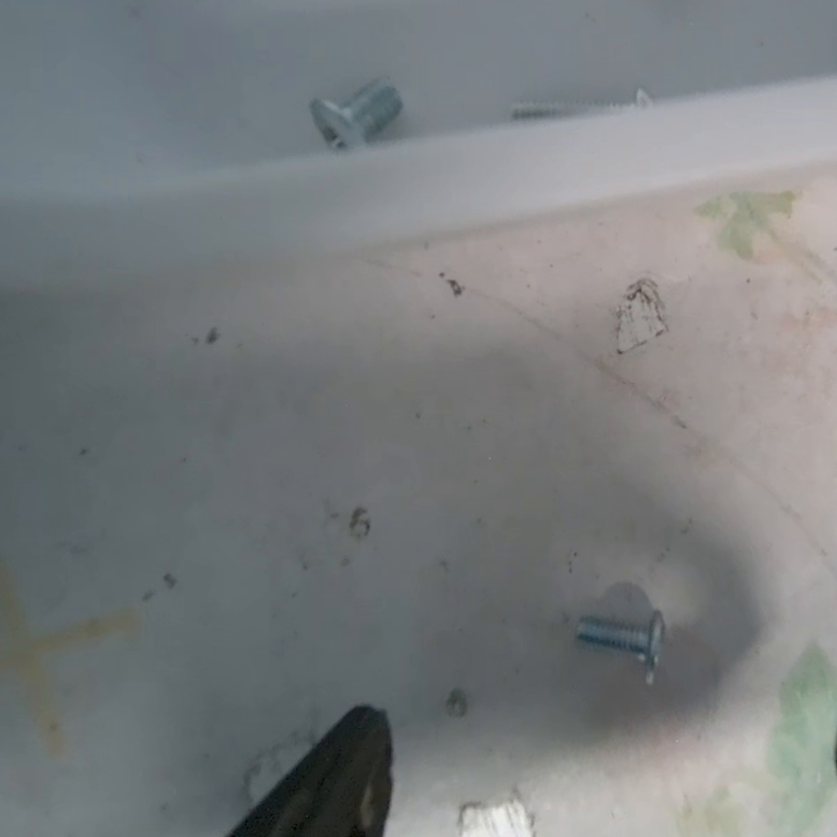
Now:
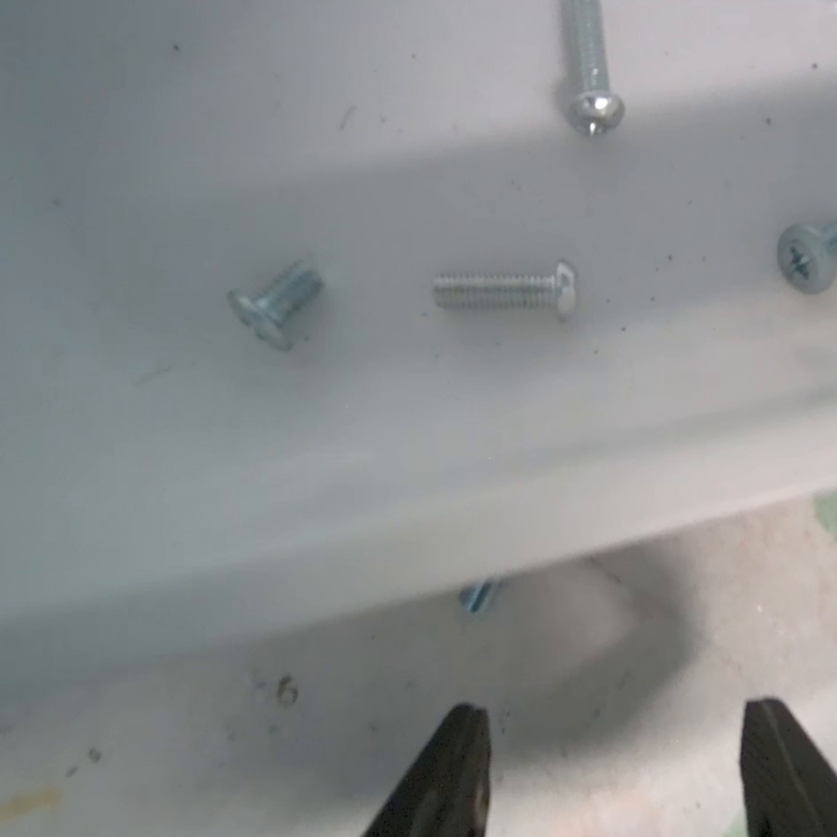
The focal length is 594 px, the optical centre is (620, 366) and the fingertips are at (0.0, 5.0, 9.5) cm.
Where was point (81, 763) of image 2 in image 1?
[157, 588]
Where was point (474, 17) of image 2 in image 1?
out of view
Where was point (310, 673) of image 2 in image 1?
[384, 506]
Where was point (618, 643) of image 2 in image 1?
[682, 489]
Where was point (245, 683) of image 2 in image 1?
[319, 513]
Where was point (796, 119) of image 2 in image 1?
out of view
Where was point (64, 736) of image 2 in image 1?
[139, 558]
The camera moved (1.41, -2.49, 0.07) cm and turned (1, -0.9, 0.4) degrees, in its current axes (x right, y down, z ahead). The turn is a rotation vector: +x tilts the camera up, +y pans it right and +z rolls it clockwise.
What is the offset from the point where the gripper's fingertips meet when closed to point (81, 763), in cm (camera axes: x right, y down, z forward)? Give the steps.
In image 1: (157, 588)
Lens distortion: small
Without the rotation = (157, 588) rotated by (-1, 0.9, -0.4) degrees = (170, 600)
Parallax in y = 600 - 763 = -163 px
Pixels from centre = 600 - 366 = 234 px
Depth = (focal length · move down - pixels from centre · move ahead) / parallax = (594 · (-2.49) - 234 · 0.07) / (-163) = (-1479.06 - 16.38) / (-163) = -1495.44 / (-163) = 9.2 cm
Right of the camera ≈ -8.4 cm
Down from the camera ≈ 5.7 cm
Offset = (right, down, depth) - fingertips = (-8.4, 5.7, 9.2) - (0.0, 5.0, 9.5) = (-8.4, 0.7, -0.3) cm
Would closing now pinch that exact spot? no
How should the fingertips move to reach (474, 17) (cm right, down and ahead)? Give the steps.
In image 1: out of view, so can't triangulate
Depth by eye ≈ 10.0 cm
Right of the camera ≈ -2.5 cm
Down from the camera ≈ -5.5 cm
Offset = (right, down, depth) - fingertips = (-2.5, -5.5, 10.0) - (0.0, 5.0, 9.5) = (-2.5, -10.5, 0.5) cm
Would closing now pinch that exact spot? no
